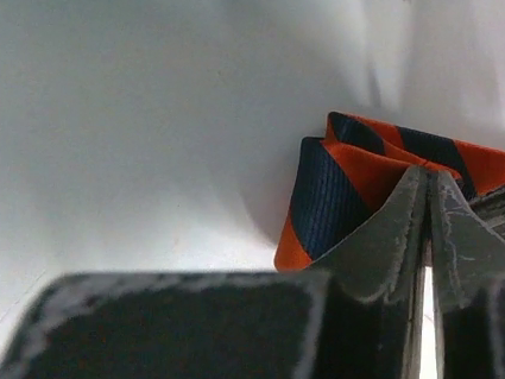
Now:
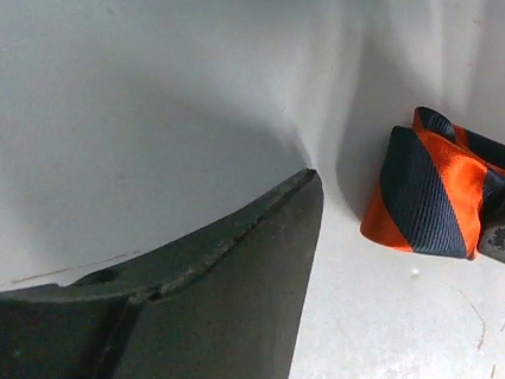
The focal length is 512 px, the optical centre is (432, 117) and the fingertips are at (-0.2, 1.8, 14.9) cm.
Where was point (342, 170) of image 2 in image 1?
[252, 190]
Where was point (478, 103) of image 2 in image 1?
[414, 94]
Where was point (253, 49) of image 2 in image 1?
[111, 59]
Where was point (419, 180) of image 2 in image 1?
[333, 201]
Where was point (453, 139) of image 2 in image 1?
[376, 145]
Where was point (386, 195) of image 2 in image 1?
[297, 221]
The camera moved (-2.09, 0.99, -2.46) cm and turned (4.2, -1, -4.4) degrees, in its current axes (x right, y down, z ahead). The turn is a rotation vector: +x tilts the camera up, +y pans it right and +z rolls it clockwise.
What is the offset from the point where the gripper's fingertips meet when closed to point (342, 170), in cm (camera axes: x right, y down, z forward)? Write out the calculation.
Same point in image 1: (252, 190)
Lens distortion: small
With the camera's turn undone = (252, 190) rotated by (-4.2, 1, 4.4) degrees = (253, 214)
Disparity in x = 253 - 342 = -89 px
Pixels from centre = 253 - 432 = -179 px
Depth = (focal length × move right - pixels from centre × move ahead) / disparity = (512 × (-2.09) - (-179) × (-2.46)) / (-89) = (-1070.08 - 440.34) / (-89) = -1510.42 / (-89) = 17.0 cm
Right of the camera = (x - centre x) × depth / focal length = (342 - 432) × 17.0 / 512 = -3.0 cm
Down from the camera = (y - centre y) × depth / focal length = (170 - 117) × 17.0 / 512 = 1.8 cm
Offset = (right, down, depth) - fingertips = (-3.0, 1.8, 17.0) - (-0.2, 1.8, 14.9) = (-2.8, 0.0, 2.1) cm
Would the fingertips close on that exact spot? maybe
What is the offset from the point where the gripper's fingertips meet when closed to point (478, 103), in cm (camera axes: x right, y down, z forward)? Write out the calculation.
Same point in image 1: (414, 94)
Lens distortion: small
With the camera's turn undone = (414, 94) rotated by (-4.2, 1, 4.4) degrees = (423, 131)
Disparity in x = 423 - 478 = -55 px
Pixels from centre = 423 - 432 = -9 px
Depth = (focal length × move right - pixels from centre × move ahead) / disparity = (512 × (-2.09) - (-9) × (-2.46)) / (-55) = (-1070.08 - 22.14) / (-55) = -1092.22 / (-55) = 19.9 cm
Right of the camera = (x - centre x) × depth / focal length = (478 - 432) × 19.9 / 512 = 1.8 cm
Down from the camera = (y - centre y) × depth / focal length = (103 - 117) × 19.9 / 512 = -0.5 cm
Offset = (right, down, depth) - fingertips = (1.8, -0.5, 19.9) - (-0.2, 1.8, 14.9) = (2.0, -2.3, 5.0) cm
Would the fingertips close on that exact spot? no
